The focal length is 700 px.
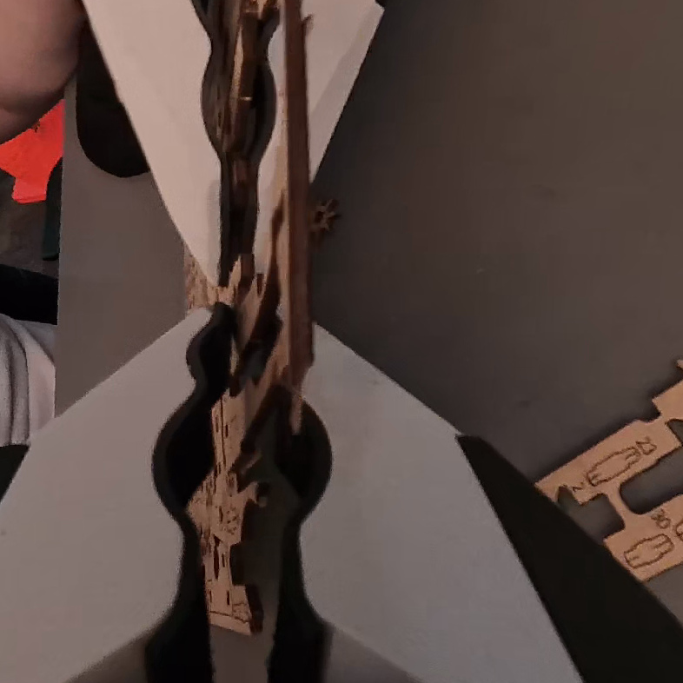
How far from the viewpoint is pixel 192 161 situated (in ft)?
0.476

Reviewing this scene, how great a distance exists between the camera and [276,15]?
0.418ft

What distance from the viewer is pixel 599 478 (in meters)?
0.164

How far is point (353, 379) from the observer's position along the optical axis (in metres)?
0.110

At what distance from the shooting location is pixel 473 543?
8.2 centimetres

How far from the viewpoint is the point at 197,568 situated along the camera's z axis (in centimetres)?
7.5

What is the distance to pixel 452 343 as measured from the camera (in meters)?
0.197
